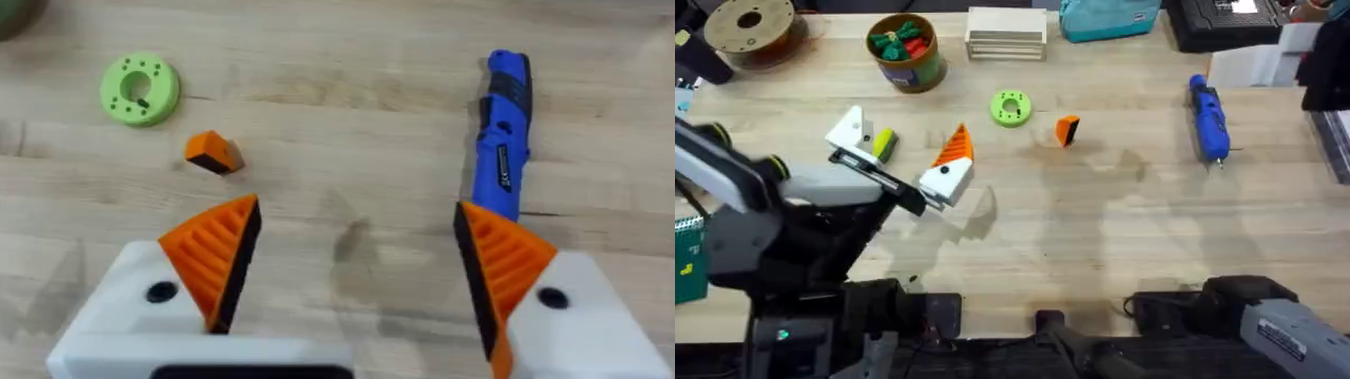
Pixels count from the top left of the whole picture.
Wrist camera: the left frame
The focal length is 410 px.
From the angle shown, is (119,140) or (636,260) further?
(119,140)

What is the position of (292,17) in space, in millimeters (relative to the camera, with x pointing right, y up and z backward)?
(-56, 210, -500)

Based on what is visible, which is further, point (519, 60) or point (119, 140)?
point (119, 140)

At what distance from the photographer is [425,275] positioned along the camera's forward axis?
17.42 inches

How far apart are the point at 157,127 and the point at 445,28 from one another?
36.1 cm

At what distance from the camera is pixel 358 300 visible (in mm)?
445

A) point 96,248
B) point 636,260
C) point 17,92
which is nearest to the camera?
point 636,260

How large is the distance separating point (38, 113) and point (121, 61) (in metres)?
0.13

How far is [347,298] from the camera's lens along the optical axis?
44.7 cm

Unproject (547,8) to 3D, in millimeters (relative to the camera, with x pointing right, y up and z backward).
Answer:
(244, 211, -472)

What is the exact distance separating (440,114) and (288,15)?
22.1 cm

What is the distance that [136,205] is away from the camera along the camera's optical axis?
1.587ft

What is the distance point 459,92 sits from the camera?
1.533ft

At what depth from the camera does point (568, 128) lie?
0.45 m

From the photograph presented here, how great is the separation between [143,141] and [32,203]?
0.15 metres

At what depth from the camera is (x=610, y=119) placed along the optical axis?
1.468 feet

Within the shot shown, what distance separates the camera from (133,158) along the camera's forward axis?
0.49 meters

